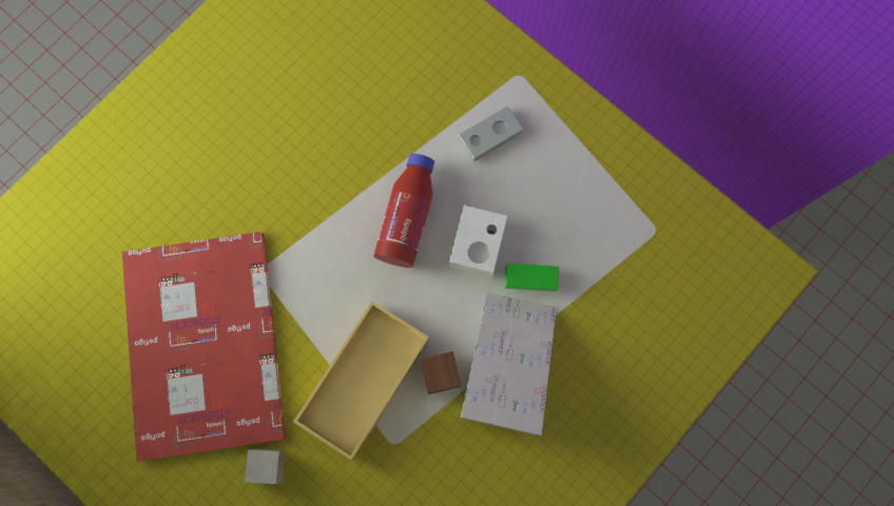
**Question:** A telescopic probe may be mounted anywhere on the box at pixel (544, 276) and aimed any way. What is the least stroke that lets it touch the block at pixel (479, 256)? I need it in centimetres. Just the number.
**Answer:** 1

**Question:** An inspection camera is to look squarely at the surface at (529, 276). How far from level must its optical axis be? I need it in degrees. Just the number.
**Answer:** 90

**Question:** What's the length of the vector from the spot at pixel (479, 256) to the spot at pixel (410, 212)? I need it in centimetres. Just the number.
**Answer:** 9

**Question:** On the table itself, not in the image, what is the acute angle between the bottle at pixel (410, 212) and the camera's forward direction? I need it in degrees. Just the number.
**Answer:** 16

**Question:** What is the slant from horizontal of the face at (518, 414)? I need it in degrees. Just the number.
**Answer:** 36

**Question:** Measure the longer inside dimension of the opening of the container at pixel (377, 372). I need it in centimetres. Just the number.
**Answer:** 15

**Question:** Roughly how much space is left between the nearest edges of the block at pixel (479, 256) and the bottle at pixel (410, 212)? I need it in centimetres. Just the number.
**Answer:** 4

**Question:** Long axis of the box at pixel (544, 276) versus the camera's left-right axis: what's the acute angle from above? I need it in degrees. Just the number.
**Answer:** 4

